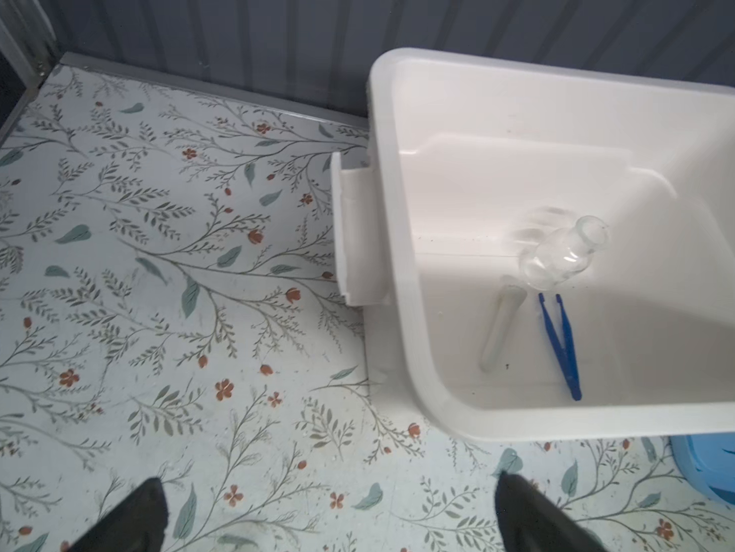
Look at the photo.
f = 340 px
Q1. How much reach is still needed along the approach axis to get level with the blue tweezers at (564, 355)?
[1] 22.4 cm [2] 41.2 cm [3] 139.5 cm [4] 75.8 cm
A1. 1

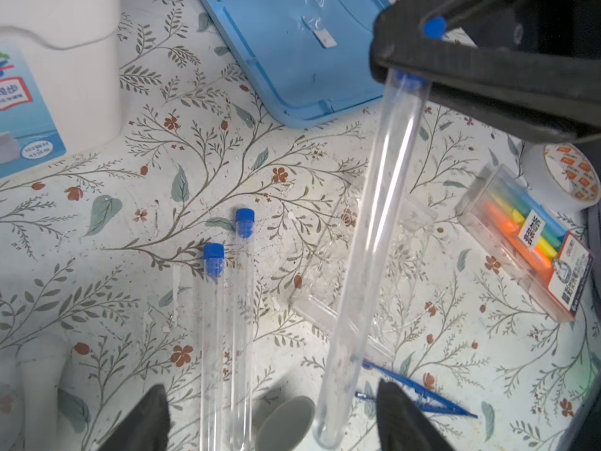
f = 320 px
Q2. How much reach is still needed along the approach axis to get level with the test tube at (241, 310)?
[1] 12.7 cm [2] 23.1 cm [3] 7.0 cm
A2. 1

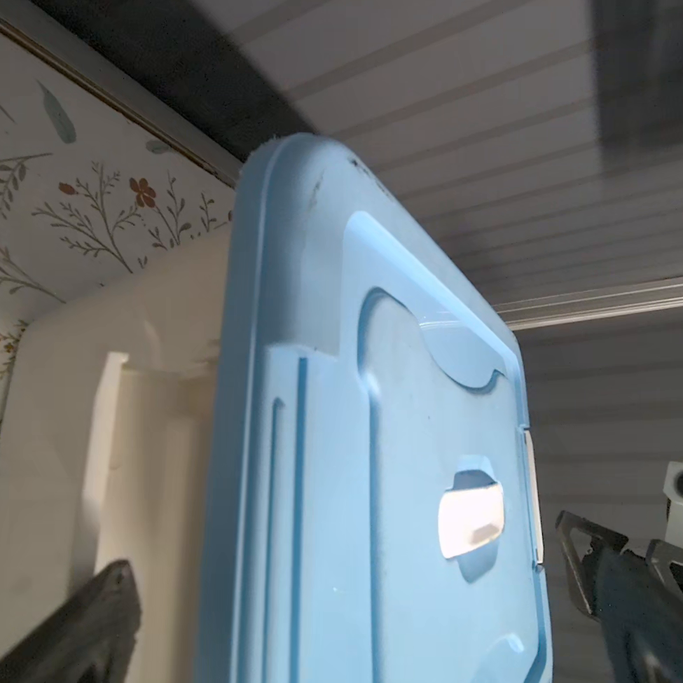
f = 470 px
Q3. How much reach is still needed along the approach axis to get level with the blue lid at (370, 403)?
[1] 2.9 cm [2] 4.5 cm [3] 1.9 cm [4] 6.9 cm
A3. 4

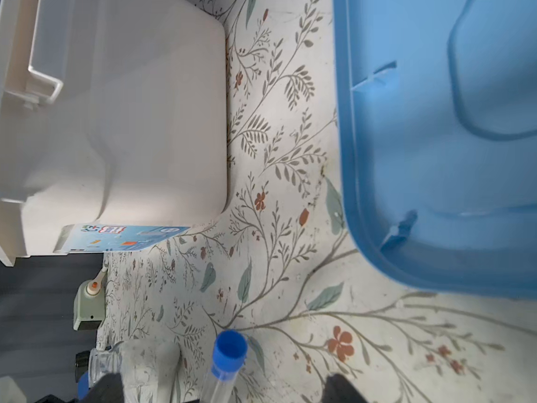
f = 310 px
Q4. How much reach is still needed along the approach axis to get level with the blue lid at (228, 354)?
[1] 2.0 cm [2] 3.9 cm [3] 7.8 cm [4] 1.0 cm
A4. 2

